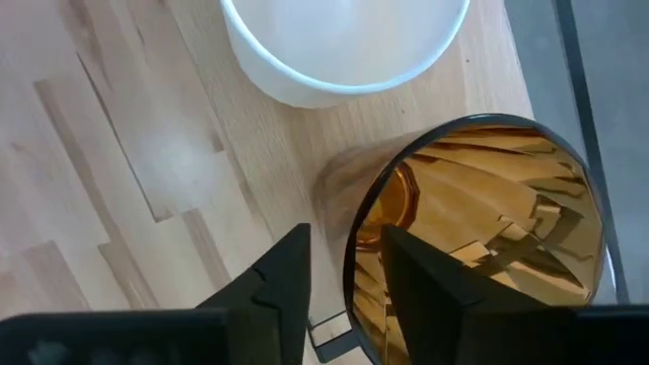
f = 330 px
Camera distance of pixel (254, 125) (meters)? approx. 0.331 meters
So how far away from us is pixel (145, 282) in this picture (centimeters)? approx. 32.5 centimeters
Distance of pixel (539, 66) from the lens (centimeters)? approx. 133.7 centimeters
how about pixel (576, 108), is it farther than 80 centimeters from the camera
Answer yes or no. yes
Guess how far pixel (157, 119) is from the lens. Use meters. approx. 0.311 meters
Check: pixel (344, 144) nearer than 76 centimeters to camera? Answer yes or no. yes
